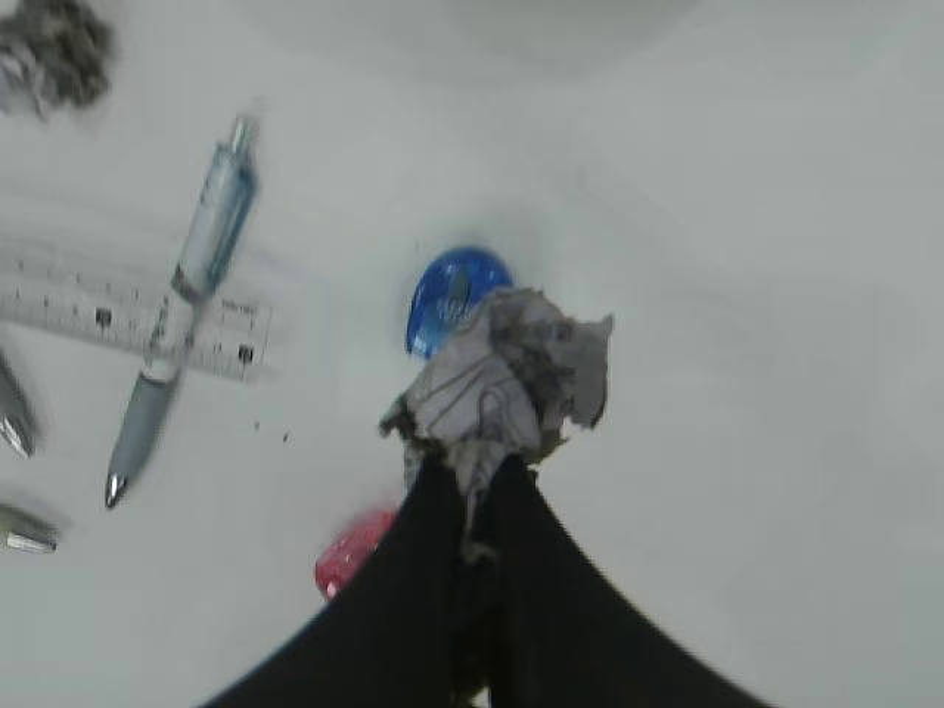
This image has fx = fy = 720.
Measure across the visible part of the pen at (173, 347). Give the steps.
Physical size ~ 15.1 cm
Endpoints: (119, 501), (253, 121)
Size in pixels = sqrt((253 - 119)**2 + (501 - 121)**2) = 403 px
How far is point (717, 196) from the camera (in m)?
0.249
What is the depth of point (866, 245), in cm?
25.1
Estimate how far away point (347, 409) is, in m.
0.272
